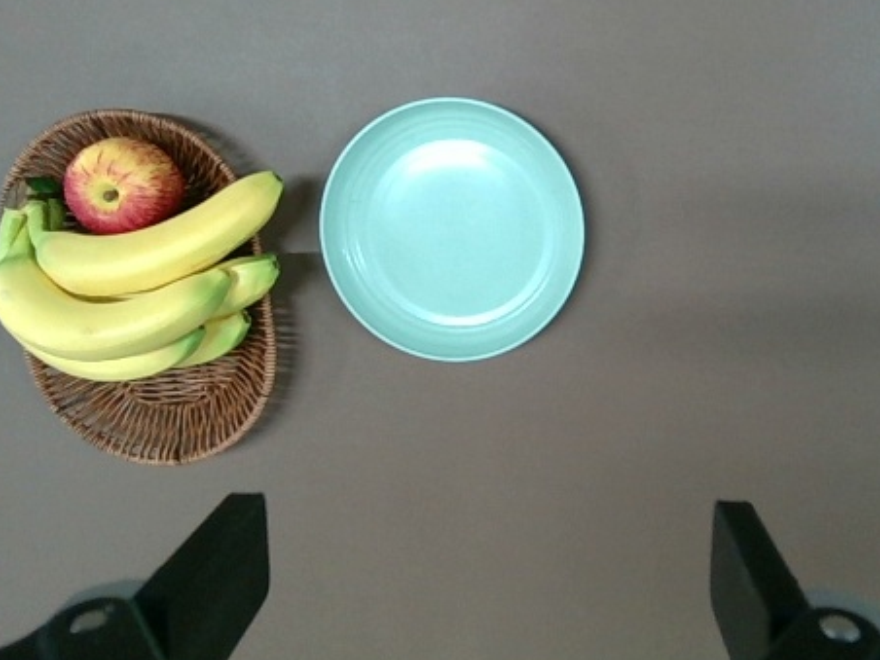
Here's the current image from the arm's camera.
**Question:** Gripper aimed at the pale mint-green plate at pixel <452, 220>, within 46 mm? (yes/no)
**Answer:** No.

**Question:** Forward distance along the gripper's axis, fingertips to the pale mint-green plate at pixel <452, 220> in mm?
**Answer:** 422

